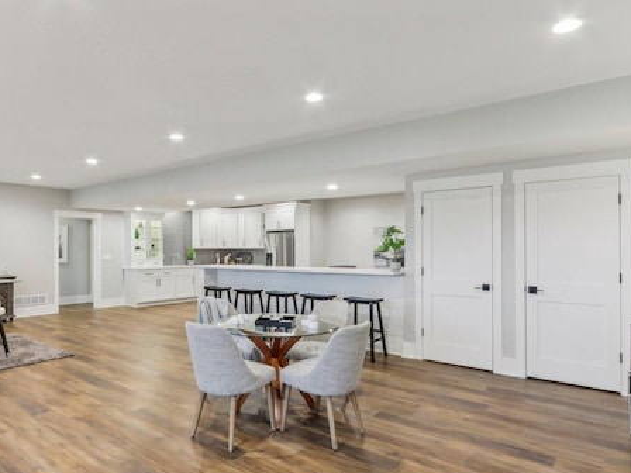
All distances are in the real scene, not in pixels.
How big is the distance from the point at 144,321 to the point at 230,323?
4.70m

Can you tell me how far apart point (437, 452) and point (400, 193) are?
6136mm

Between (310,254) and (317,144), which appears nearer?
(317,144)

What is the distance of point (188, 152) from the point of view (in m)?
5.71

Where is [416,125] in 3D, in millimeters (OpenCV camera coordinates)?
(990, -1111, 4572)

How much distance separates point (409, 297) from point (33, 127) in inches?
187

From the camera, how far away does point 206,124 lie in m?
4.46

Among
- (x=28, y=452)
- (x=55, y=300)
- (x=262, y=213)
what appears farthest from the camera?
(x=262, y=213)

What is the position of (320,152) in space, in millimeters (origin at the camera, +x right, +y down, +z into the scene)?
(38, -989, 5230)

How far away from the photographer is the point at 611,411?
3995mm

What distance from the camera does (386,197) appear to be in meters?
9.01

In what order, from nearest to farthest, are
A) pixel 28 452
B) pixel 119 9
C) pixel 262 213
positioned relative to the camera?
1. pixel 119 9
2. pixel 28 452
3. pixel 262 213

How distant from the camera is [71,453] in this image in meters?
2.83

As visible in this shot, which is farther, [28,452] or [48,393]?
[48,393]

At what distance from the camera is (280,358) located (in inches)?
145

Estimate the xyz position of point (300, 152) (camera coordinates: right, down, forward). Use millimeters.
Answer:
(-201, -1027, 5404)

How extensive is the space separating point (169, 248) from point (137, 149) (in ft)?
19.8

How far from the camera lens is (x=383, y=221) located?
9008 mm

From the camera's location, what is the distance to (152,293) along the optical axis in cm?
989

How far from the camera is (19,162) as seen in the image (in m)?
6.04

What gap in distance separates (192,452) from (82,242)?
29.5ft

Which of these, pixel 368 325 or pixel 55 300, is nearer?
pixel 368 325

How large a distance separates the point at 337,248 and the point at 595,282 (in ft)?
18.4
